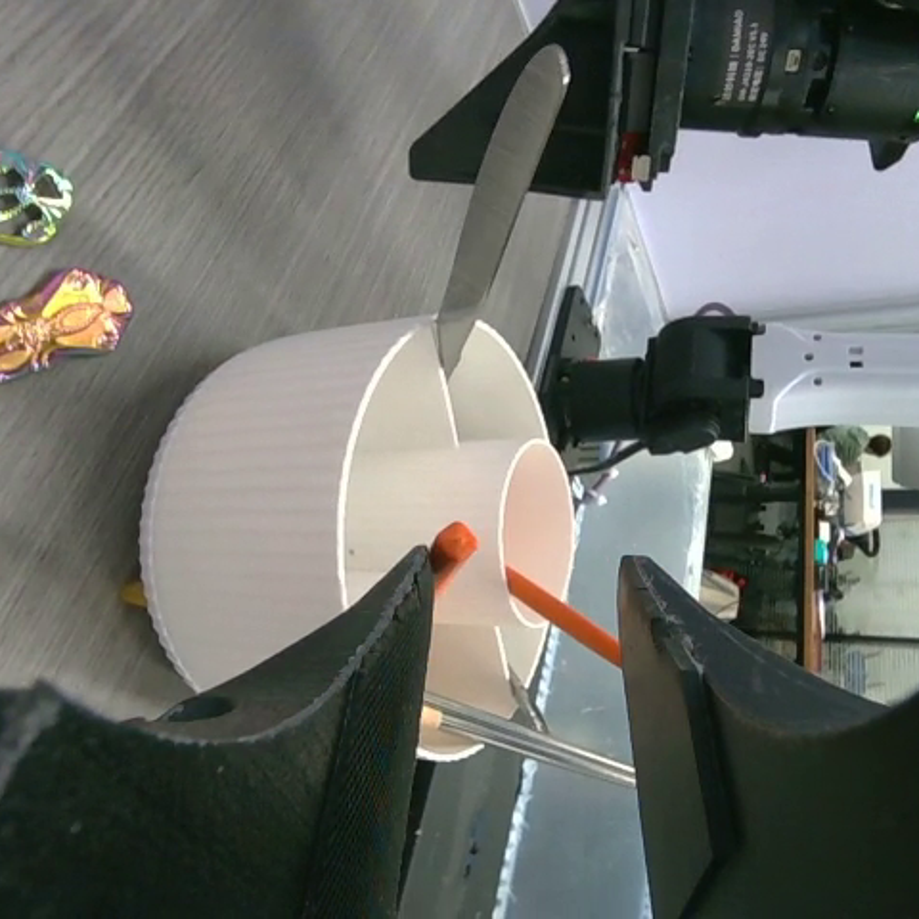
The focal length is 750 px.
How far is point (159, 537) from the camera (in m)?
0.22
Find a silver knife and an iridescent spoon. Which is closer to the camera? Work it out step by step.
Silver knife: pixel (527, 119), depth ≈ 15.7 cm
Iridescent spoon: pixel (79, 311), depth ≈ 22.3 cm
Depths: 15.7 < 22.3
Closer to the camera: silver knife
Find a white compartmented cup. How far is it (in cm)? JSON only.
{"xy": [326, 450], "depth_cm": 19.9}
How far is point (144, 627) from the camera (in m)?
0.24
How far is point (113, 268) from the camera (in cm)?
23.9
